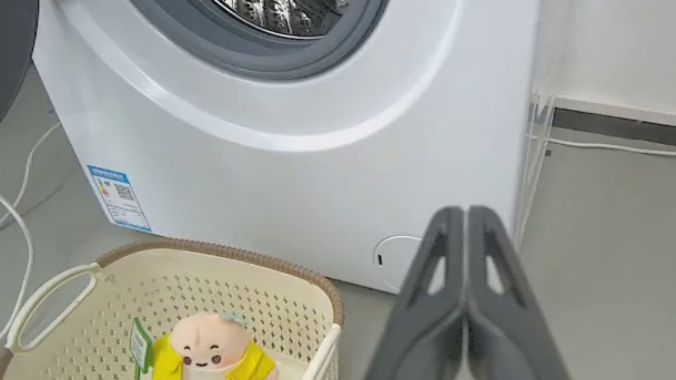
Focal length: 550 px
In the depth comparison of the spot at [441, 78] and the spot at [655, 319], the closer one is the spot at [441, 78].
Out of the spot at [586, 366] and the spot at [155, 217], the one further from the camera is the spot at [155, 217].
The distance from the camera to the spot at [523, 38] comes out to 434 mm.
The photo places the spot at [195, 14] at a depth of 643 mm.
